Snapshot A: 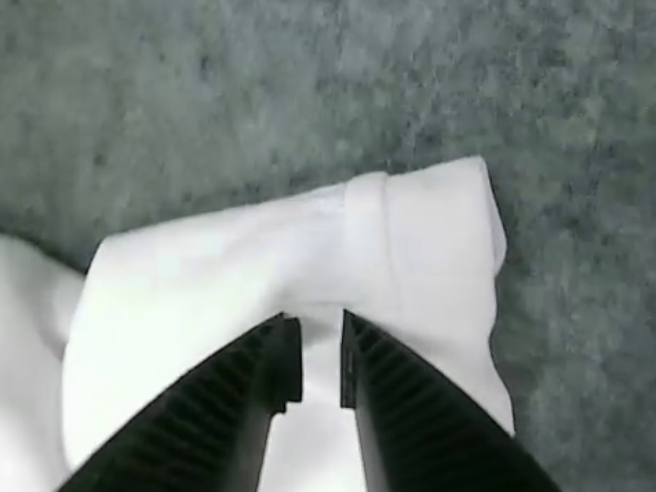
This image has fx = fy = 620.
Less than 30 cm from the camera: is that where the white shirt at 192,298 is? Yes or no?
yes
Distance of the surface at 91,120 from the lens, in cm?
14.0
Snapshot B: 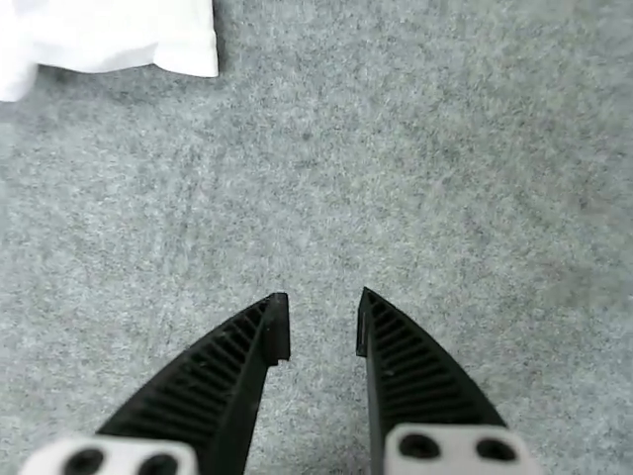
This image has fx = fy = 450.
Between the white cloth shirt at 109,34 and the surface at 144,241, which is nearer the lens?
white cloth shirt at 109,34
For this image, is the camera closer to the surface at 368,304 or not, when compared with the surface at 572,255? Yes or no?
yes
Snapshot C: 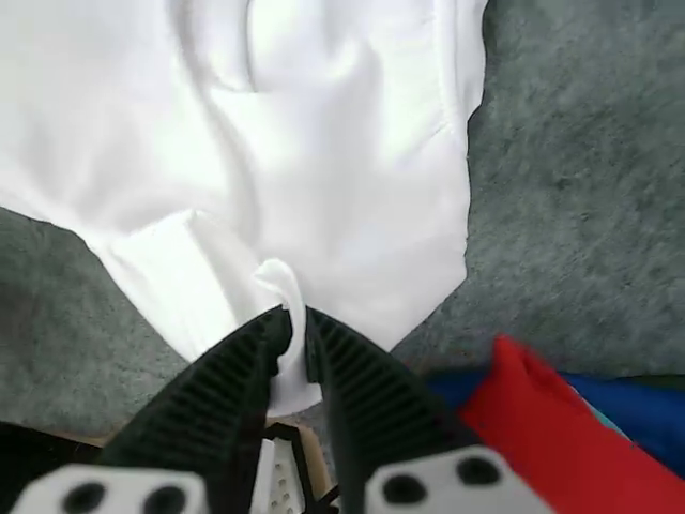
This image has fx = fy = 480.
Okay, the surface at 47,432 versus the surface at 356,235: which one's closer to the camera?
surface at 356,235
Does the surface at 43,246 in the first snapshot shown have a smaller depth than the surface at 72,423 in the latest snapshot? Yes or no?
yes
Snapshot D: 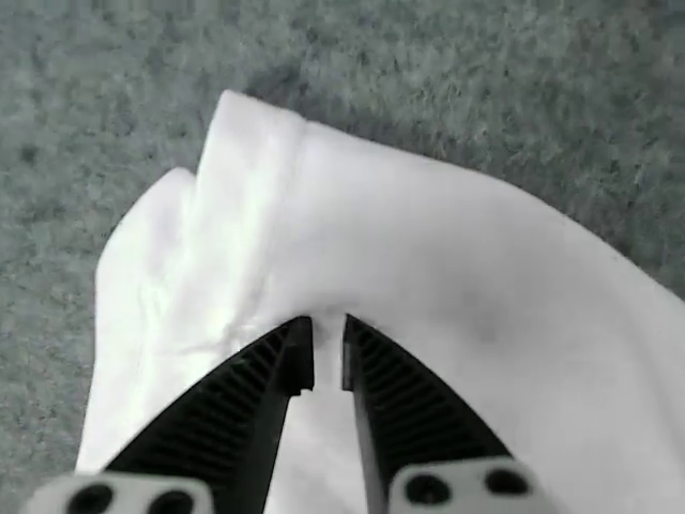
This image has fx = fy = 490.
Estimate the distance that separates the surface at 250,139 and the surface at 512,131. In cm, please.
6.8
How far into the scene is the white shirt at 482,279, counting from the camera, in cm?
13.3
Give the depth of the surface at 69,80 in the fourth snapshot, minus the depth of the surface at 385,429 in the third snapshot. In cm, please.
2.6
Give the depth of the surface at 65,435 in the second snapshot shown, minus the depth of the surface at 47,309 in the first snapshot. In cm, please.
12.0
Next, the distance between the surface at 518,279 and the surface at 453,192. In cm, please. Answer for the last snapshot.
3.0
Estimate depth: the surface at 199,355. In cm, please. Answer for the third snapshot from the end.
10.3
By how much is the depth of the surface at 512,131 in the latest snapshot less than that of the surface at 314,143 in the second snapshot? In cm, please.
10.0
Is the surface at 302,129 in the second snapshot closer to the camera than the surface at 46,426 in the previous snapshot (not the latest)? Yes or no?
yes
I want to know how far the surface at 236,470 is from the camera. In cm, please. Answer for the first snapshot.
9.4
